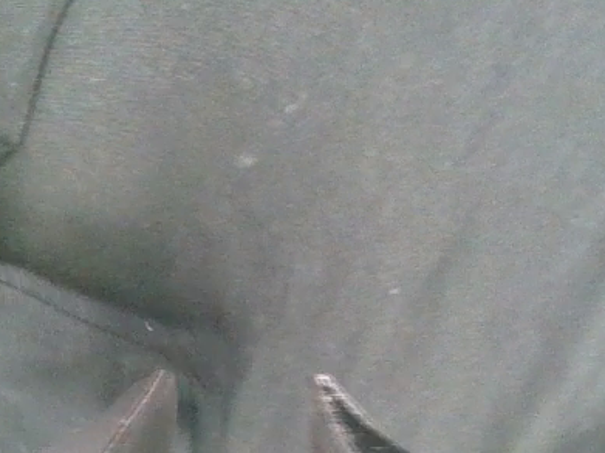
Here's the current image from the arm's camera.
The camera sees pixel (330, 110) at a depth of 17 cm.
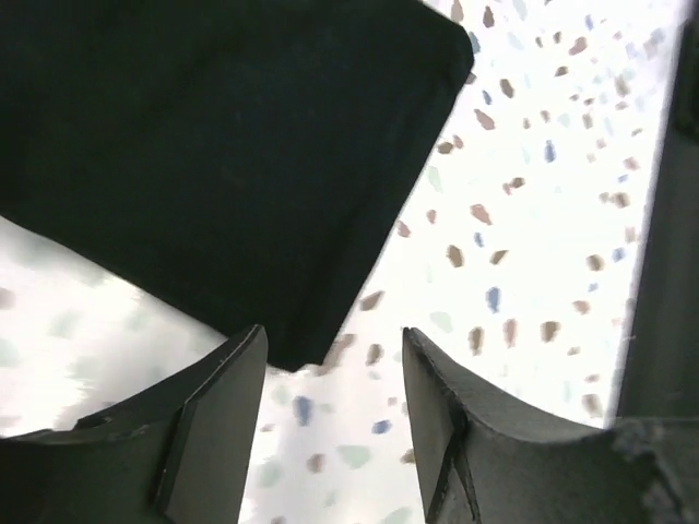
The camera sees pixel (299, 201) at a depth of 24 cm.
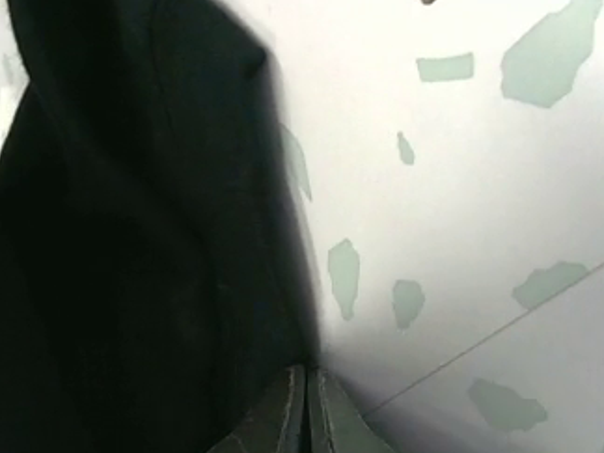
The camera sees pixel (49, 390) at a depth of 15 cm.
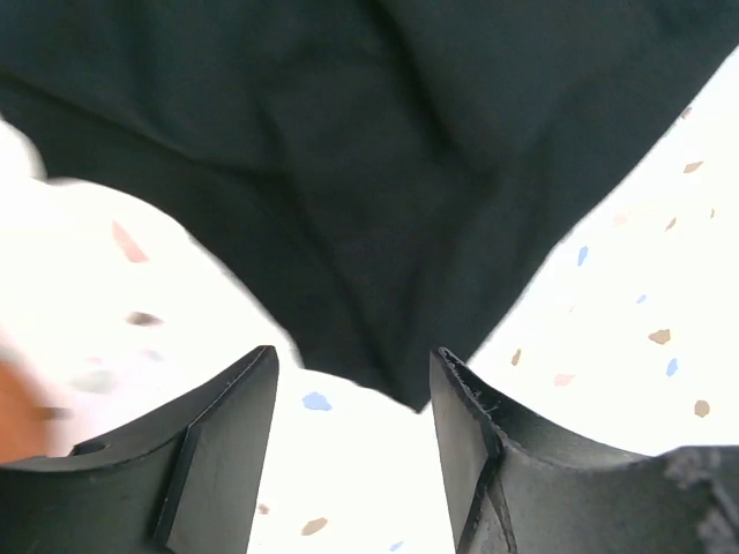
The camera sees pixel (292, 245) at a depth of 20 cm.
